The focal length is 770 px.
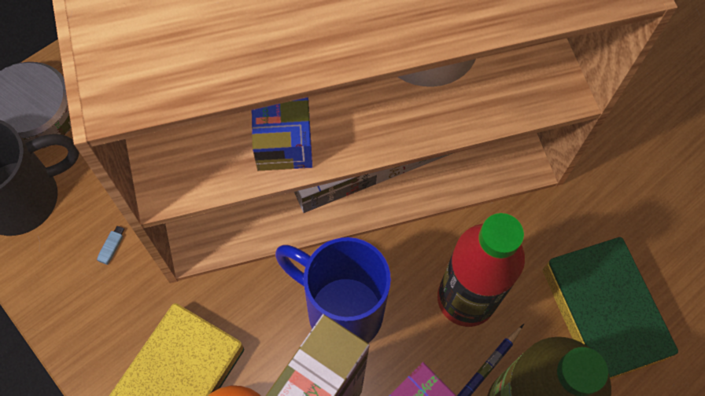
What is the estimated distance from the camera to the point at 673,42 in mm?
817

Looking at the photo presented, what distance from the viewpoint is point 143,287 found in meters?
0.70

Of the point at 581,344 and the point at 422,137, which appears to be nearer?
the point at 581,344

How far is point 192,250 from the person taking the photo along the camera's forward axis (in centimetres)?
71.0

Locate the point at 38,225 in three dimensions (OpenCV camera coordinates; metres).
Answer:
(-0.293, 0.025, 0.723)

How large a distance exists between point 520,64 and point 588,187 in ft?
0.58

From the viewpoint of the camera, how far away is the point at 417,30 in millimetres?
486

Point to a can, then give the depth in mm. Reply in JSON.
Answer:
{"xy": [34, 100], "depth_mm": 738}

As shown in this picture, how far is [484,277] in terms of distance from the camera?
57.8 centimetres

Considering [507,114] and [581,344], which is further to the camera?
[507,114]

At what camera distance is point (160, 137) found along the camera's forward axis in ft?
1.98

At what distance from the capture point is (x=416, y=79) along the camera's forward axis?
61.9 centimetres

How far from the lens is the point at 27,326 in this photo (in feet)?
2.25

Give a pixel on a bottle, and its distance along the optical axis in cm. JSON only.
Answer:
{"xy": [555, 372], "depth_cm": 52.5}

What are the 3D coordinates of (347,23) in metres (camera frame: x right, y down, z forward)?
(-0.003, -0.110, 0.487)

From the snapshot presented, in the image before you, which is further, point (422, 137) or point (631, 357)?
point (631, 357)

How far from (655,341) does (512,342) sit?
0.12m

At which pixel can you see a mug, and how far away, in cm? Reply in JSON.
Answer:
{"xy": [342, 283], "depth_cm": 70.3}

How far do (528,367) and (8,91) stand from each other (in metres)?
0.54

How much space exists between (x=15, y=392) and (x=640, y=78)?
108.0 cm
